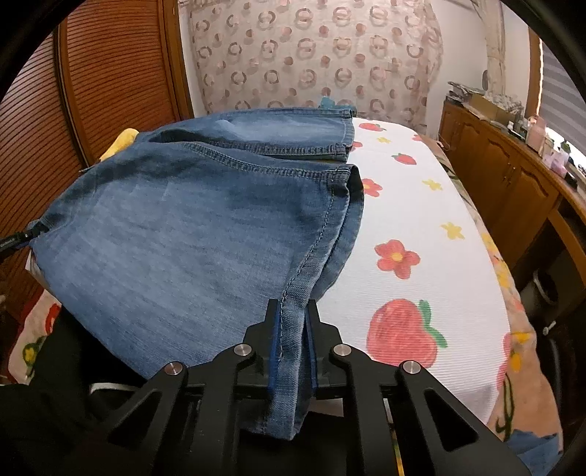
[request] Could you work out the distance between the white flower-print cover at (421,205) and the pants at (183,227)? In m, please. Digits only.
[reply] 0.241
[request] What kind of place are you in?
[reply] I seem to be in a room in a home, with a patterned curtain at the back.
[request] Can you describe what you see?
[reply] A piece of blue clothing is draped over a padded board with a white fruit-and-flower print, with black gripper fingers in front and wooden furniture around the room.
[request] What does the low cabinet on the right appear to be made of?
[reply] Brown wood
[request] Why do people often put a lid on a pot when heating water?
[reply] A lid keeps the heat in, so the water boils sooner.
